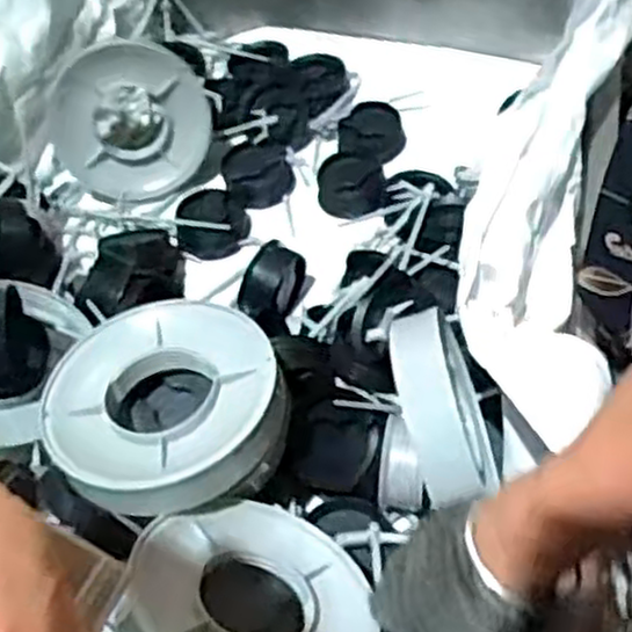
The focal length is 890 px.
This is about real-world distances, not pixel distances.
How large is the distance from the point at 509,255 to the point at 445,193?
276 mm

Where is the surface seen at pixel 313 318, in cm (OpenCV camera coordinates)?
(-0.2, 0.2, 78.0)

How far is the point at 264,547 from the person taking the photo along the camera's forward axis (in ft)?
1.896

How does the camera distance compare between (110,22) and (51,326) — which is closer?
(51,326)

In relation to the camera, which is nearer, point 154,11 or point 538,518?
point 538,518

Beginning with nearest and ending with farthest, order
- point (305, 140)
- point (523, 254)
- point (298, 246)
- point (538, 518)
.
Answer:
point (538, 518) → point (523, 254) → point (298, 246) → point (305, 140)

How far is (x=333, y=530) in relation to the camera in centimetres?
67.6

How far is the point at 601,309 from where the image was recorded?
1.804 feet

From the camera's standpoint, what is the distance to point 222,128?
39.71 inches

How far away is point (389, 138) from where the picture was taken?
0.949 metres

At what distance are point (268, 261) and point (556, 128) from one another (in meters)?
0.278

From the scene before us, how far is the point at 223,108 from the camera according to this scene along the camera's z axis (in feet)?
3.316

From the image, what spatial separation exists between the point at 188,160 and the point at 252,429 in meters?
0.427

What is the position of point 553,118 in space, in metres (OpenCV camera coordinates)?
(0.177, -0.147, 0.655)

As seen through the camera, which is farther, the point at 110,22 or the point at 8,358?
the point at 110,22

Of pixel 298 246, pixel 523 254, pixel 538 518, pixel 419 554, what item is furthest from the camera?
pixel 298 246

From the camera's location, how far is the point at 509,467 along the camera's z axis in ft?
2.070

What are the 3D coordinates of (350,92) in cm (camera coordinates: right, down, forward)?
(4.1, -26.1, 103.1)

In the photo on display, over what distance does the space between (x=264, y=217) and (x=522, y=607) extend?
1.922 ft

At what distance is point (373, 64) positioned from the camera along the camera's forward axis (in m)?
1.051

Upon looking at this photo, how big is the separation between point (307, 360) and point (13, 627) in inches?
19.24

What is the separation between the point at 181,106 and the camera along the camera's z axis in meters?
0.909

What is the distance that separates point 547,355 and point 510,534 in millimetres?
210
